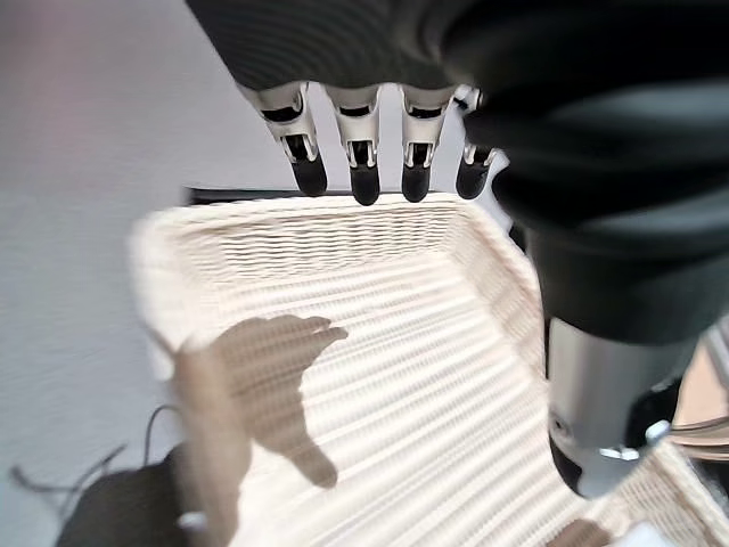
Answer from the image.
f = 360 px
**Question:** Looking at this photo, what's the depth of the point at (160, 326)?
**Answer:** 22.4 centimeters.

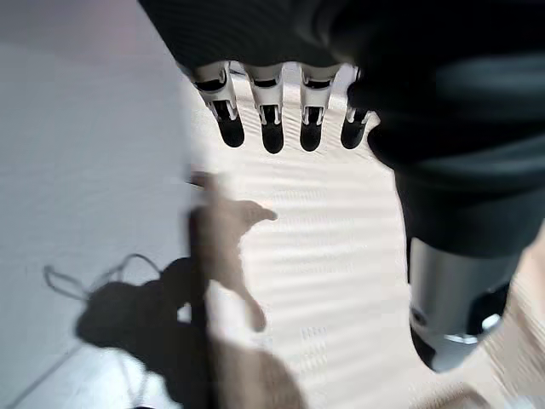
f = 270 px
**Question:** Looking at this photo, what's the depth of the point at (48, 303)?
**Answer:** 17.5 centimeters.

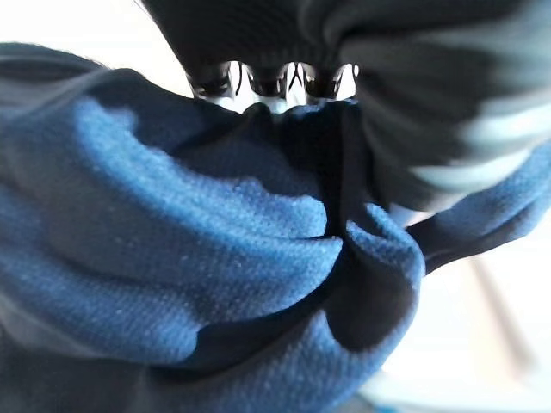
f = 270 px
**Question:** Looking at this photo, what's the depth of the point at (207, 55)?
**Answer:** 7.7 centimeters.

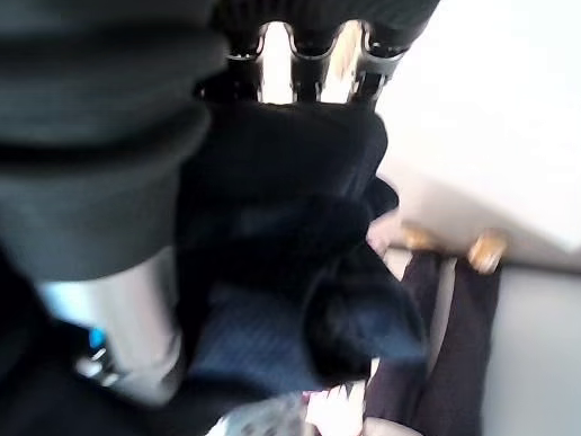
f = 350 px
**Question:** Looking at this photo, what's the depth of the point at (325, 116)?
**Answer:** 11.8 centimeters.

